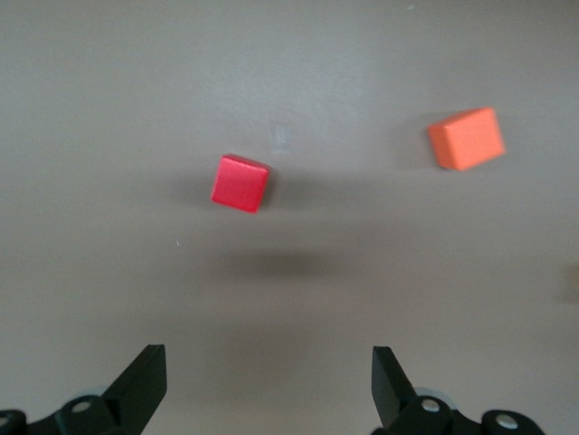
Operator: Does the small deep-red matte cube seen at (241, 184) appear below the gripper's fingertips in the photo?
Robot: no
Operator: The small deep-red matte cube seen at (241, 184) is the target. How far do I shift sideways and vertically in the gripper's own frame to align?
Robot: 43 mm left, 83 mm up
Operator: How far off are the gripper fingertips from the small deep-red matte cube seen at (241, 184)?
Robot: 230 mm
